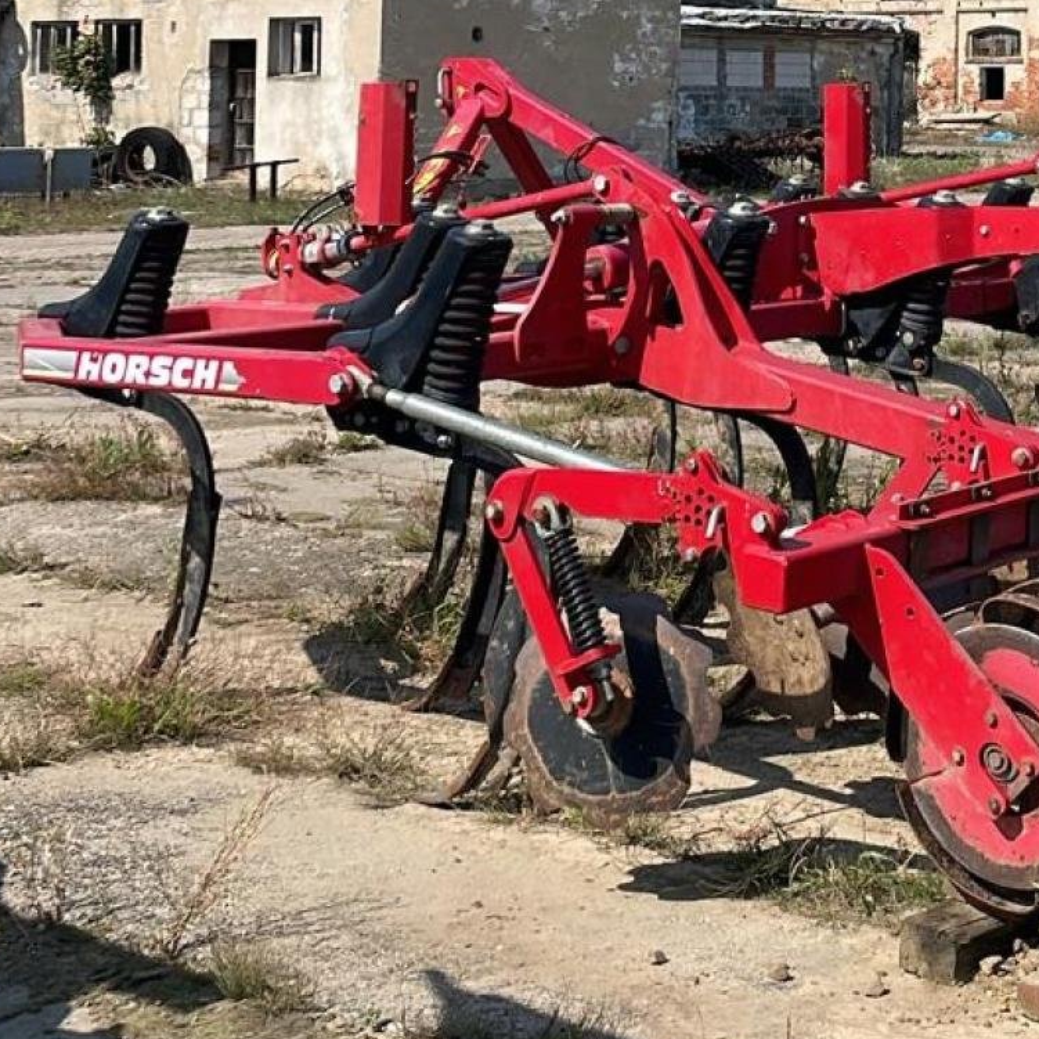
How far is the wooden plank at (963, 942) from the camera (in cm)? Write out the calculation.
Edges: (898, 938), (1013, 938)
Actual span ≈ 21.9 cm
Apparent span = 1013 - 898 = 115 px
Focal length ≈ 2250 px
Distance from the camera = focal length × actual span / apparent span = 2250 × 21.9 / 115 = 428.5 cm
